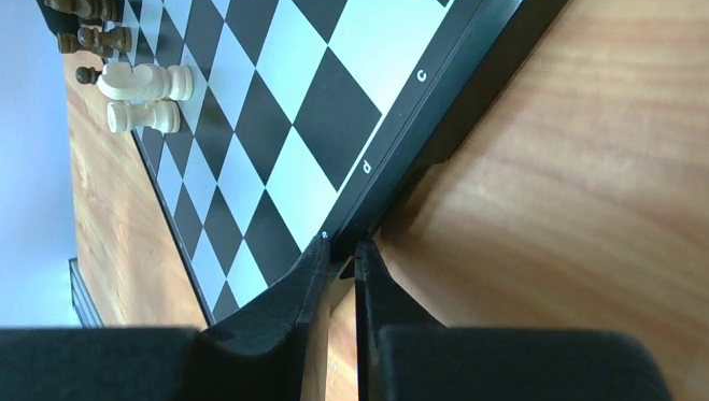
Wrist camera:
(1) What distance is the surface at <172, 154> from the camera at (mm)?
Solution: The surface at <172, 154> sits about 265 mm away.
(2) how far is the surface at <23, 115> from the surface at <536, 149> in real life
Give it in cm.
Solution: The distance is about 67.4 cm.
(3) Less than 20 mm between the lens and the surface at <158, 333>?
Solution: No
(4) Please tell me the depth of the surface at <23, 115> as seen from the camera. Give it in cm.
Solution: The camera is 58.8 cm from the surface at <23, 115>.
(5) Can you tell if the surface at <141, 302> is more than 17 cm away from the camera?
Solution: Yes
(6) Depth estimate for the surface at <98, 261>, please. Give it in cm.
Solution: The depth is 54.0 cm.
